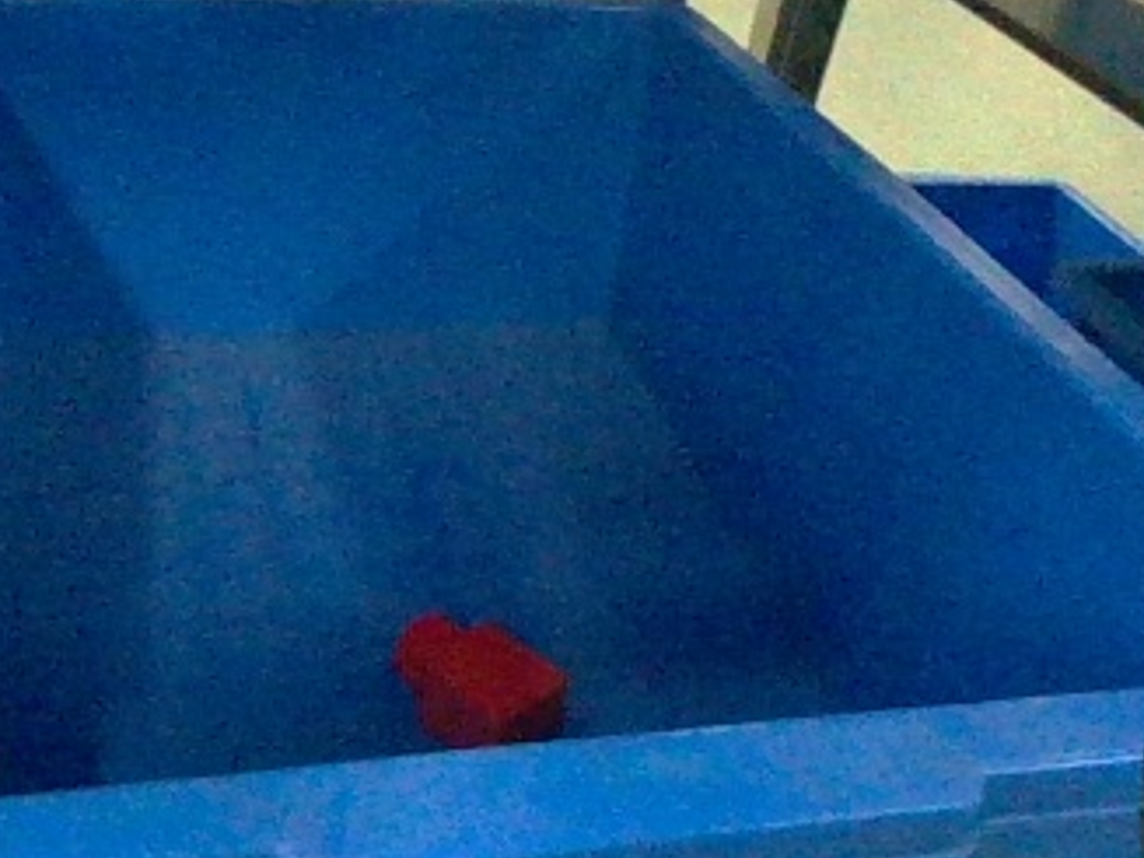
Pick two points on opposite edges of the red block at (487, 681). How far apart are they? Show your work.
Real size ≈ 5.9 cm
Opposite edges: (400, 681), (568, 681)
Size in pixels = 568 − 400 = 168 px
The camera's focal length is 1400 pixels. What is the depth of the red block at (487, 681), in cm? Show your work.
Depth = focal length × real size ÷ size in pixels = 1400 × 5.9 ÷ 168 = 49.2 cm
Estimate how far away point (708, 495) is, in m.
0.605
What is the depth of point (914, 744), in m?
0.240
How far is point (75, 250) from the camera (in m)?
0.659
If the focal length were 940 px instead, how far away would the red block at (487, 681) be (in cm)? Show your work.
Depth = focal length × real size ÷ size in pixels = 940 × 5.9 ÷ 168 = 33.0 cm
